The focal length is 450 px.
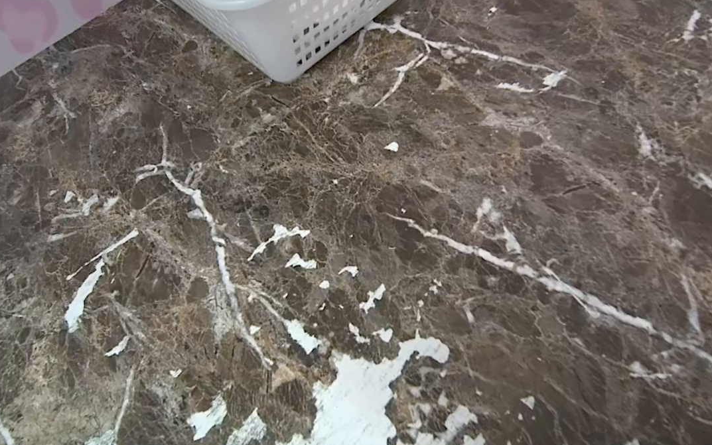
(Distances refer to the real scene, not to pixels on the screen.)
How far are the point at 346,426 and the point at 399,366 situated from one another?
0.043 meters

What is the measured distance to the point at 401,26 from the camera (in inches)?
16.16

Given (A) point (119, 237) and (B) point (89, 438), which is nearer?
(B) point (89, 438)

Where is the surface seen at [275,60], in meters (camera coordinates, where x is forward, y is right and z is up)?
(0.355, -0.063, 0.120)

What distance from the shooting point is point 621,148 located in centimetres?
31.1

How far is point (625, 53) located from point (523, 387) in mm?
273

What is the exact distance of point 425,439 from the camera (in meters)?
0.240

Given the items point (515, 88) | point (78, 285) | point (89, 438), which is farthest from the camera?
point (515, 88)

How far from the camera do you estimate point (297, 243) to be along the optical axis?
1.027ft

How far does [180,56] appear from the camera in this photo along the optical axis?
0.434 meters

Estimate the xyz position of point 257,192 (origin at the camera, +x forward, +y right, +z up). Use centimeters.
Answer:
(34.0, -7.4, 2.1)

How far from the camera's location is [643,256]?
271 mm

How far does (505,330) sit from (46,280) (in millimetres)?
319

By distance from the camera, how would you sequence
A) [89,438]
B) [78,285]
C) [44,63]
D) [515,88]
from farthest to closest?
[44,63] > [515,88] > [78,285] > [89,438]

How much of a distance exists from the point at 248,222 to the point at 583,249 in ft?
0.749

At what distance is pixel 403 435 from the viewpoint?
0.243m

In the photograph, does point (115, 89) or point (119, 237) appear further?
point (115, 89)

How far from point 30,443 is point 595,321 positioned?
34.0cm

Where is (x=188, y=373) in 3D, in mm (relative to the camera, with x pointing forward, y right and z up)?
(279, -102, -86)

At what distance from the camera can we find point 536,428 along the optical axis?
0.771 ft

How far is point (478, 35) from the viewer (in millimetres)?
389

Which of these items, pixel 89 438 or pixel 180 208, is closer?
pixel 89 438

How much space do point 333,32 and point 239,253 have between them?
0.627 ft
